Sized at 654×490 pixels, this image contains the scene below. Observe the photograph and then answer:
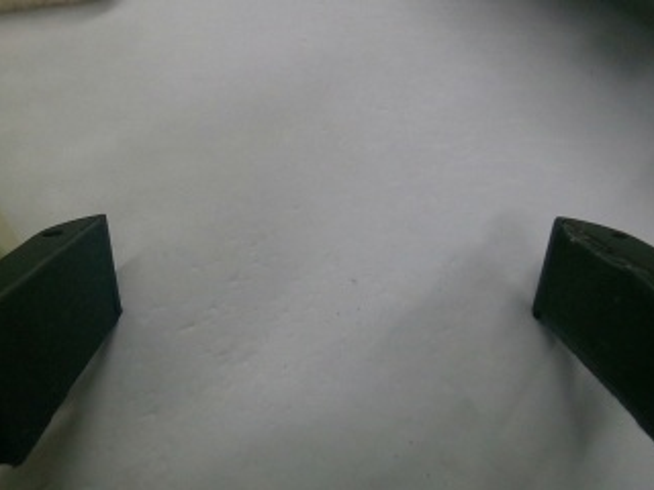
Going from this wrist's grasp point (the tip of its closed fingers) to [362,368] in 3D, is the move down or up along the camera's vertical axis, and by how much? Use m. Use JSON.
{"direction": "down", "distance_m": 0.024}

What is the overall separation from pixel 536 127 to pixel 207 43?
9.6 centimetres

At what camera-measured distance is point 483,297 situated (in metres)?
0.102

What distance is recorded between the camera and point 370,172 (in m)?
0.113

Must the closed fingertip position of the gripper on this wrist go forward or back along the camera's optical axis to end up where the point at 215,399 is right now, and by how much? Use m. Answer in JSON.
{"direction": "back", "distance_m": 0.024}

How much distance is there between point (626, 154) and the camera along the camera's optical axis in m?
0.124

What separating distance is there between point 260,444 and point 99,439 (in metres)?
0.031

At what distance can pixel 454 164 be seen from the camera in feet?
0.384

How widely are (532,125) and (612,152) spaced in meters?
0.022

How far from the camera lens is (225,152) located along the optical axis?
11.2 cm

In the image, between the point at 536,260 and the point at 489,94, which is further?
the point at 489,94

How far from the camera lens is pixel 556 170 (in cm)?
11.9

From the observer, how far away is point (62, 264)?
2.71 inches

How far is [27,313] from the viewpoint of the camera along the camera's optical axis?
0.061 meters

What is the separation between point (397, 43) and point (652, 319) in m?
0.101

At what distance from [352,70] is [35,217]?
92 mm

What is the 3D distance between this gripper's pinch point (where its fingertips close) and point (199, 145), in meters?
0.045

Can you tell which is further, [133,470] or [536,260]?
[536,260]

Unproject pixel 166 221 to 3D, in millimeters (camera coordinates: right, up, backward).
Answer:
(-38, 6, -103)

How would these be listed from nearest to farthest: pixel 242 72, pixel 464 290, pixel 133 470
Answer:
pixel 133 470
pixel 464 290
pixel 242 72

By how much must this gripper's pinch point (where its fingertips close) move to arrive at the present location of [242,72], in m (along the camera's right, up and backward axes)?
(-0.027, 0.051, -0.011)

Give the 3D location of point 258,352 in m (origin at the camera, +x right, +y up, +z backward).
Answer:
(-0.015, -0.023, -0.093)

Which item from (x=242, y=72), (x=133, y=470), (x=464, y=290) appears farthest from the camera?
(x=242, y=72)

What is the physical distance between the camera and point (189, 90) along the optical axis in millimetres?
119

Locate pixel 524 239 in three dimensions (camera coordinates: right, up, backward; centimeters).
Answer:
(4.7, 0.1, -10.9)

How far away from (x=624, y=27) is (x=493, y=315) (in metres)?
0.111

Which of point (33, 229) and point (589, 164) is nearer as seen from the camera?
point (33, 229)
